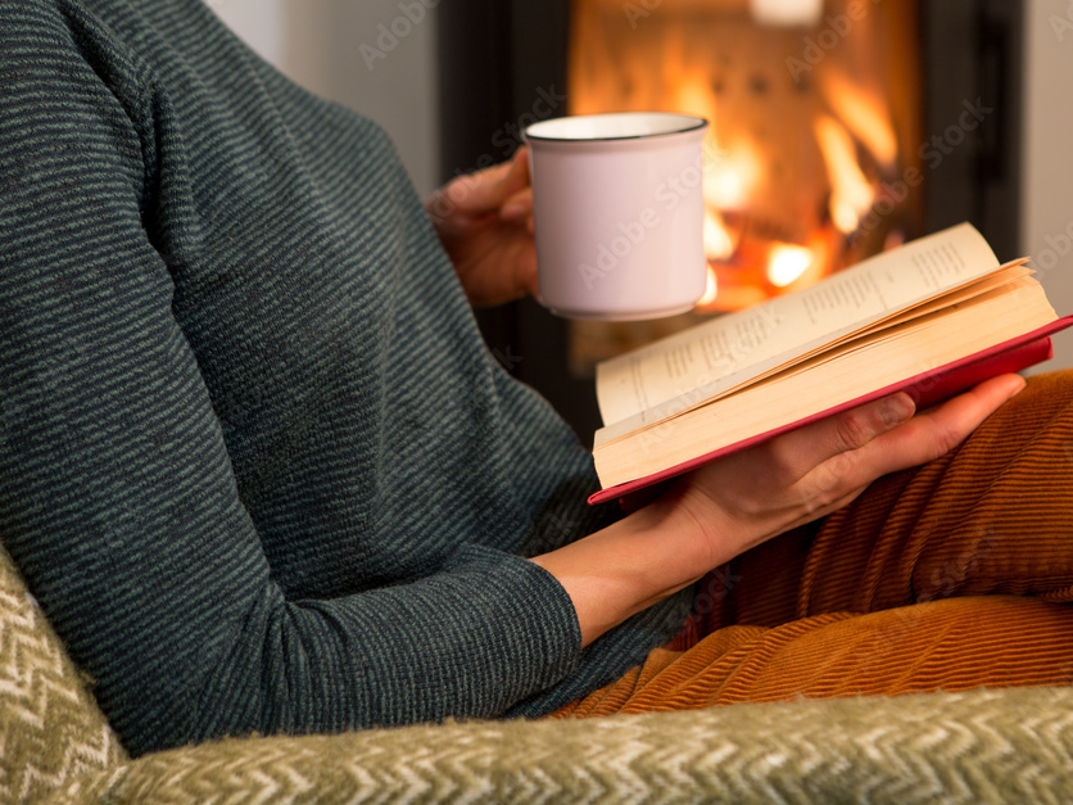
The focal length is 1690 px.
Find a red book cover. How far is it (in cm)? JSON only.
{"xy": [914, 387], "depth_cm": 64.1}
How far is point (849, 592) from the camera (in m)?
0.683
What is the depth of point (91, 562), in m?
0.537
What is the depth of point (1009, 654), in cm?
59.9
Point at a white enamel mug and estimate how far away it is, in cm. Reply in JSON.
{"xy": [620, 215], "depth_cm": 71.6}
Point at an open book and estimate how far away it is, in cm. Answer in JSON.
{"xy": [822, 356], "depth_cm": 62.5}
